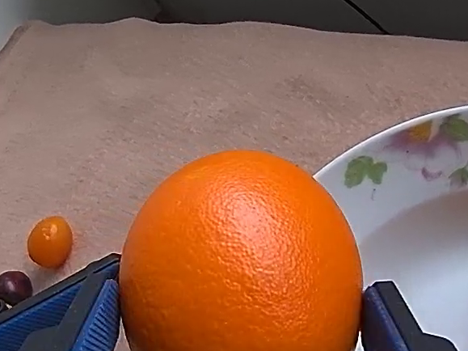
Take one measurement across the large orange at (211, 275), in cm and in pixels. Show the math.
Actual span ≈ 5.7 cm
Edges: (122, 255), (360, 310)
Span in the image = √((360 − 122)² + (310 − 255)²) = 244 px
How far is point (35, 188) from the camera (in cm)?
30.5
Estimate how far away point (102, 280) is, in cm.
11.3
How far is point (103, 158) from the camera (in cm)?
28.6
